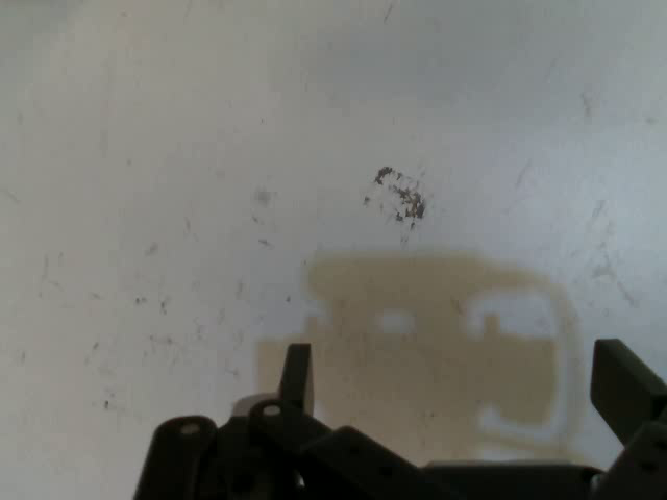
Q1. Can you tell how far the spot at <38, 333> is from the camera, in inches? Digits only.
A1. 15.3

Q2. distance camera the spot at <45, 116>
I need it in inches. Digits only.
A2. 15.2

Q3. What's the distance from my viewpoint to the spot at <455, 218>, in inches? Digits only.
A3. 13.2

